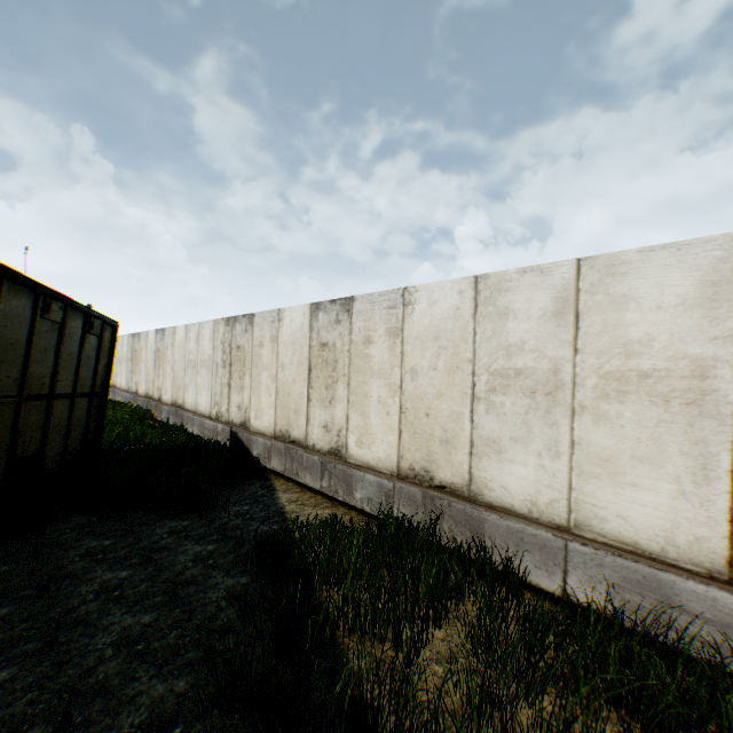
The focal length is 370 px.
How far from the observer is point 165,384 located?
14.2 meters

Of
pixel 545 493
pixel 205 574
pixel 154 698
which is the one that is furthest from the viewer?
pixel 205 574

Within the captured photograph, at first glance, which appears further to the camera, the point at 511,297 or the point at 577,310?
the point at 511,297

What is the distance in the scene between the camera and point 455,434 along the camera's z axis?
16.2ft

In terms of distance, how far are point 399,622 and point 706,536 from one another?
9.02ft

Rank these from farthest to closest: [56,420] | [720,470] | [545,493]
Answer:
[56,420], [545,493], [720,470]

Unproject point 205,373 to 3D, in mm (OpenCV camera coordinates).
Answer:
(-4960, 229, 11297)

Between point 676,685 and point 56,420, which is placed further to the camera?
point 56,420

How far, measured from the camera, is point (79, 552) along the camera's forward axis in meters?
4.75

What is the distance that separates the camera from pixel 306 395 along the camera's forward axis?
24.4ft

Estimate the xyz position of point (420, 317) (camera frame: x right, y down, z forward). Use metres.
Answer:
(0.80, -0.72, 5.42)

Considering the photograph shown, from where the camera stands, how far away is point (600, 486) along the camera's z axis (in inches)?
147

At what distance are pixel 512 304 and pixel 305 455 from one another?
4.89 metres

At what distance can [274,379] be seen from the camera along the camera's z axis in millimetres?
8359

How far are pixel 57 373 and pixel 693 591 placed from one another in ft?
28.4

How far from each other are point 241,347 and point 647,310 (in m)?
8.55

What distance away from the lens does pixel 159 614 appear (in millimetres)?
3654

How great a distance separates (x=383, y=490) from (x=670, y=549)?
3.53 metres

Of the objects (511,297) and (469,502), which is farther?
(469,502)

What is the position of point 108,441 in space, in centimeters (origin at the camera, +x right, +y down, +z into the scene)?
(-697, 202, 989)

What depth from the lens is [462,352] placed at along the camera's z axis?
16.1 ft

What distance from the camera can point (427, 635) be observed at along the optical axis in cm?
333

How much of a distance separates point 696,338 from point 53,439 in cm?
896
